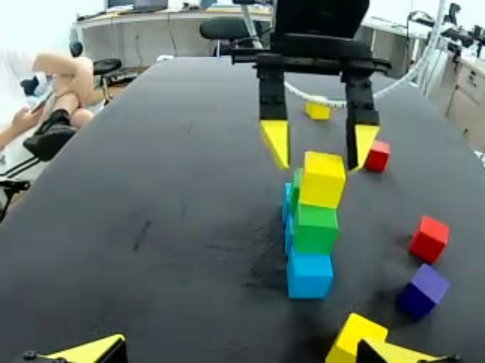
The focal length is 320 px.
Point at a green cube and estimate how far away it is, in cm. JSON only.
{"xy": [317, 222], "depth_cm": 22.4}
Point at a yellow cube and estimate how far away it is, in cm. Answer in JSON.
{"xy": [323, 173], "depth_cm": 21.9}
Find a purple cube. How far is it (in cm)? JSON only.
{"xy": [427, 287], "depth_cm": 22.0}
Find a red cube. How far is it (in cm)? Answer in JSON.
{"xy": [430, 240], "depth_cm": 26.4}
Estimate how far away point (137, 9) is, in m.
2.145
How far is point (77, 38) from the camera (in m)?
2.212
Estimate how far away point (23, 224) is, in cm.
29.5
